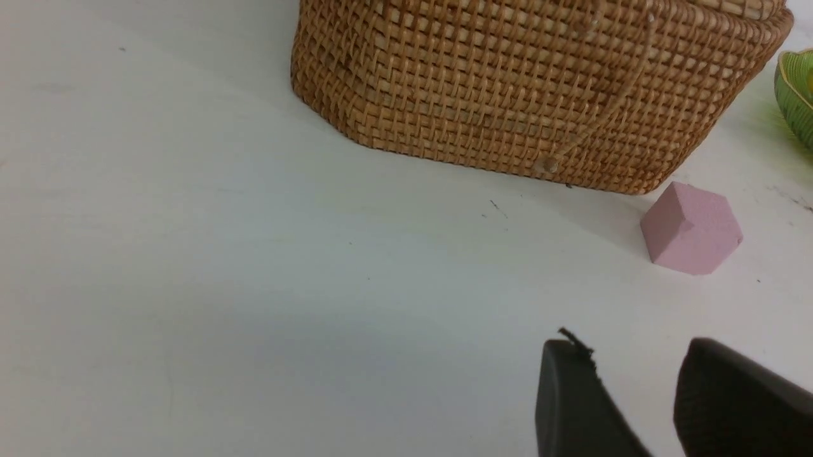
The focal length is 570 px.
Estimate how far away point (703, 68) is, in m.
0.30
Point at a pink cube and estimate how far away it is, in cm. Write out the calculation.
Pixel: (691, 228)
Edges: (678, 271), (704, 190)
Apparent size = sqrt((704 - 678)**2 + (271 - 190)**2) = 85 px
True size ~ 4.9 cm
Depth = focal length * true size / apparent size = 570 * 4.9 / 85 = 32.9 cm
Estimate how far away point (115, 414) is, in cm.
18.9
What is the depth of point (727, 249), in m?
0.32
